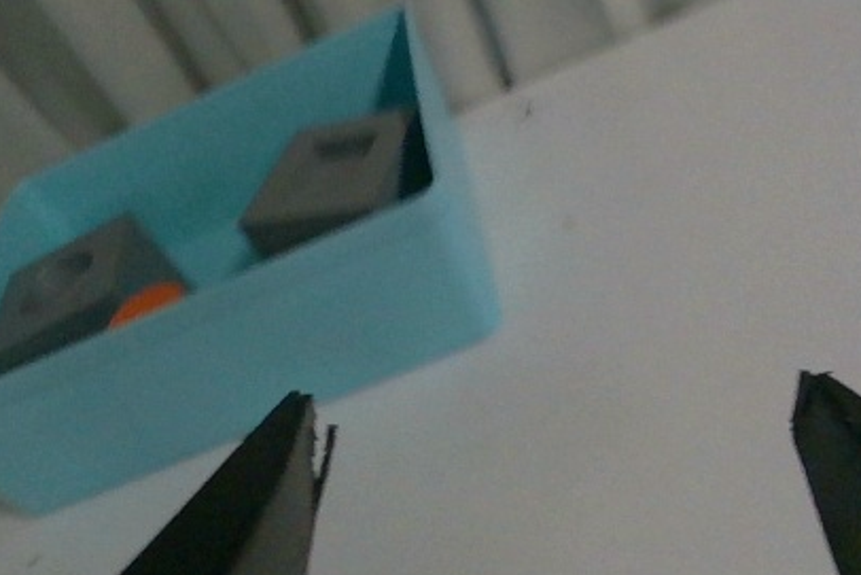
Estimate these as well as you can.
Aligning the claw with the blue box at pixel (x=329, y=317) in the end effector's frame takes 3 inches left and 7 inches down.
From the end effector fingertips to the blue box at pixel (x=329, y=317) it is 12 inches.
